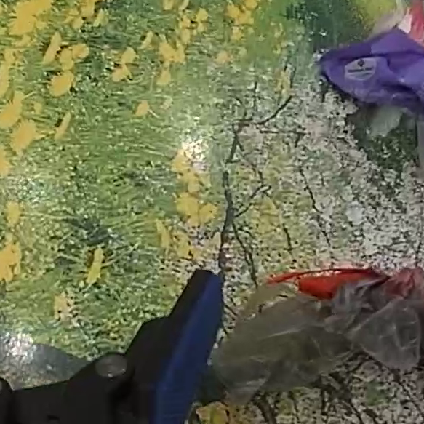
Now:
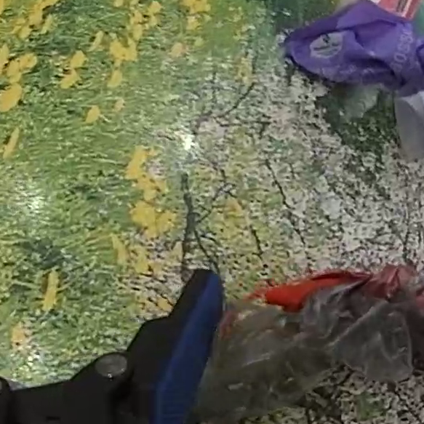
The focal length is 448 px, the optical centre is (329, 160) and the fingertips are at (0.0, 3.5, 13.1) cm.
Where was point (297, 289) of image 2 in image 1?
[328, 279]
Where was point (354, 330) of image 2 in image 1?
[372, 321]
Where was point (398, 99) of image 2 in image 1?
[421, 123]
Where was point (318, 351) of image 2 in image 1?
[341, 336]
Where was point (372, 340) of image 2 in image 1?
[387, 331]
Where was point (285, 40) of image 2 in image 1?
[321, 59]
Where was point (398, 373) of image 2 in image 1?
[406, 363]
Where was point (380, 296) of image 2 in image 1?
[397, 293]
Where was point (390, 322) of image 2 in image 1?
[404, 316]
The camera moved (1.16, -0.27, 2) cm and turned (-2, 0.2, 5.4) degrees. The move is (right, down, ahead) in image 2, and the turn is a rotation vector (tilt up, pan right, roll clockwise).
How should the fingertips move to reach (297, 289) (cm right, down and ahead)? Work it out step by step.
Match in image 1: (328, 279)
Lens distortion: small
With the camera's turn undone = (328, 279) rotated by (2, -0.2, -5.4) degrees = (337, 262)
Disparity in x = 337 - 297 = 40 px
Pixels from centre = 337 - 329 = 8 px
Depth = (focal length * move right - pixels from centre * move ahead) / disparity = (448 * 1.16 - 8 * 2) / 40 = (519.68 - 16) / 40 = 503.68 / 40 = 12.6 cm
Right of the camera = (x - centre x) * depth / focal length = (297 - 329) * 12.6 / 448 = -0.9 cm
Down from the camera = (y - centre y) * depth / focal length = (289 - 160) * 12.6 / 448 = 3.6 cm
From the fingertips = (right, down, depth) - fingertips = (-0.9, 3.6, 12.6) - (0.0, 3.5, 13.1) = (-0.9, 0.1, -0.5) cm
Would closing now pinch that exact spot? yes
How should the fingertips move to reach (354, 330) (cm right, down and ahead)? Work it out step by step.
Match in image 1: (372, 321)
Lens distortion: large, but it has little effect on this depth
With the camera's turn undone = (372, 321) rotated by (2, -0.2, -5.4) degrees = (384, 299)
Disparity in y = 299 - 330 = -31 px
Pixels from centre = 299 - 160 = 139 px
Depth = (focal length * move down - pixels from centre * move ahead) / disparity = (448 * (-0.27) - 139 * 2) / (-31) = (-120.96 - 278) / (-31) = -398.96 / (-31) = 12.9 cm
Right of the camera ≈ 0.8 cm
Down from the camera ≈ 5.2 cm
From the fingertips = (right, down, depth) - fingertips = (0.8, 5.2, 12.9) - (0.0, 3.5, 13.1) = (0.8, 1.7, -0.2) cm
Would closing now pinch that exact spot? maybe
